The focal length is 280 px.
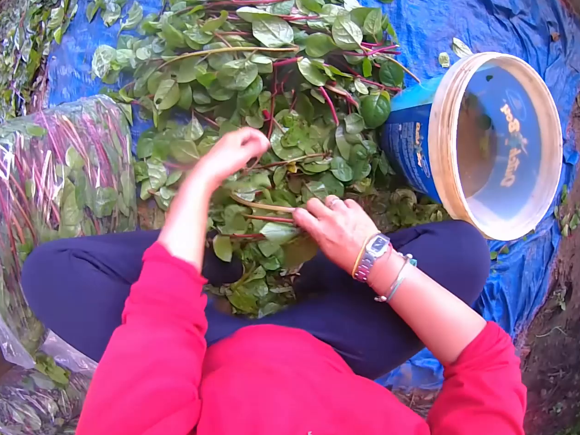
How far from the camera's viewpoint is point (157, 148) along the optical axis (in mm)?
556

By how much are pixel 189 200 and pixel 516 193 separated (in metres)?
0.61

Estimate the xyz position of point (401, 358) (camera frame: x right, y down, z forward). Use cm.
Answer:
(36.7, 45.6, 79.0)

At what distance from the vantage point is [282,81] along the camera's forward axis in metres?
0.49

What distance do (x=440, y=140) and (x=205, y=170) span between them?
1.040 ft

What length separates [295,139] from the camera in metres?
0.54

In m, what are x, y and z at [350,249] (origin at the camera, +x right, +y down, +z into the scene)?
(0.074, 0.039, 0.340)

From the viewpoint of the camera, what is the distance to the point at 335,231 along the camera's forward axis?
346mm

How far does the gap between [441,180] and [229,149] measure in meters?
0.30

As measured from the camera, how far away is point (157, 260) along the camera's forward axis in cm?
30.5

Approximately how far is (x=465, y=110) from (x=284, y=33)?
1.352 ft

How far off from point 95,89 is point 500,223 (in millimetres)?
898

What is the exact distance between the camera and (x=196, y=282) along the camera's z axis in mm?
329

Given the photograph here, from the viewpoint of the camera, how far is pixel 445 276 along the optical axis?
1.040 feet

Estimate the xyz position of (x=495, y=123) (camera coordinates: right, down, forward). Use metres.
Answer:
(0.474, -0.218, 0.496)

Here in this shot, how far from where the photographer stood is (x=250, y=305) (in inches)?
26.14

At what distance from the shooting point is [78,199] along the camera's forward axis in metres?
0.36
